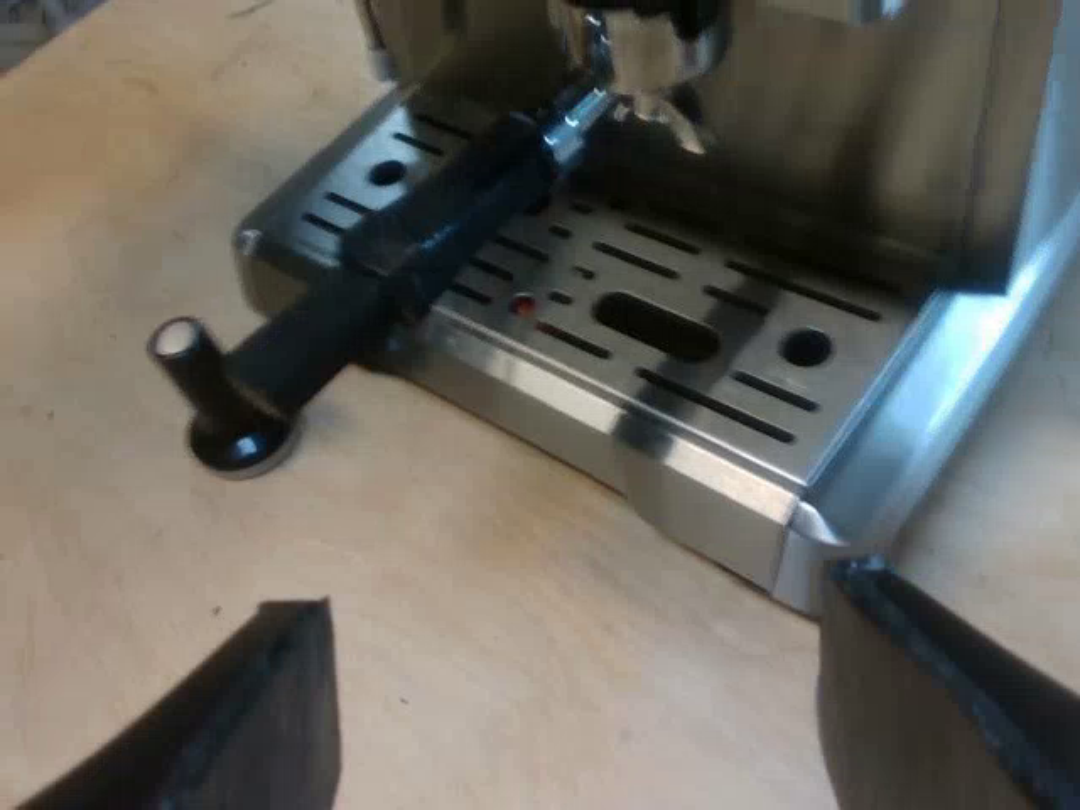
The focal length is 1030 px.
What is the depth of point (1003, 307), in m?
0.381
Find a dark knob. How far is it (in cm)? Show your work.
Pixel: (242, 439)
Edges: (151, 340), (272, 467)
Span in pixels = √((272 - 151)² + (467 - 340)²) = 175 px
Real span ≈ 7.5 cm
Distance = focal length × real span / span in pixels = 1030 × 7.5 / 175 = 44.1 cm
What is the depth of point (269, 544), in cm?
44.1
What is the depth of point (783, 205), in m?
0.418
